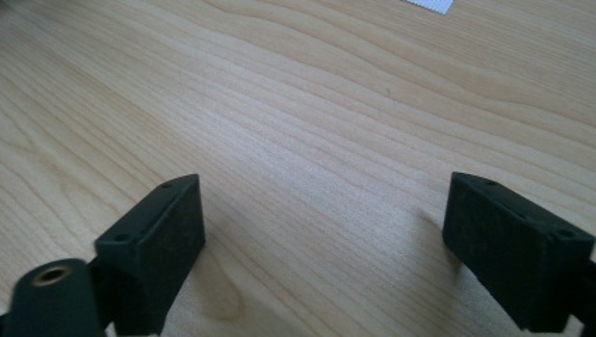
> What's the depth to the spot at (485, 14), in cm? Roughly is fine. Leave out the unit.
16
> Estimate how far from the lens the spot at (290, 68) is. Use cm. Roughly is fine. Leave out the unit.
14
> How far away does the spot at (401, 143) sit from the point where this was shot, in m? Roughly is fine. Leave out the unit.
0.12
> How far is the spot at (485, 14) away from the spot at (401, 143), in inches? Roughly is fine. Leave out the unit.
4
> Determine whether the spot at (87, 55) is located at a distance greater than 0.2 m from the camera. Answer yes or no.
no
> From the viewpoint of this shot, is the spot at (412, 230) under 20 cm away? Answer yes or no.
yes
